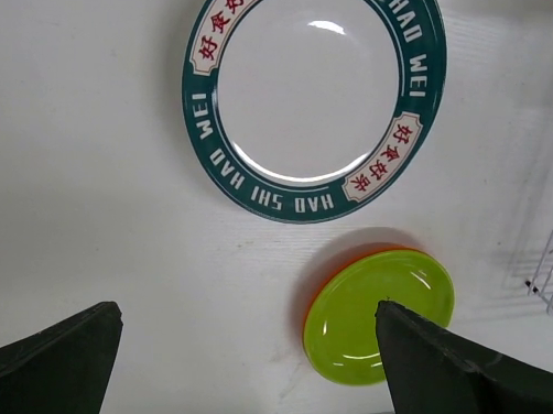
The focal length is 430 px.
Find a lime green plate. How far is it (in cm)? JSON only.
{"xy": [340, 344], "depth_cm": 41.7}
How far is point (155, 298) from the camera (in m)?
0.357
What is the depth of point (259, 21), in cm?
26.9
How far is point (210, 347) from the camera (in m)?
0.393
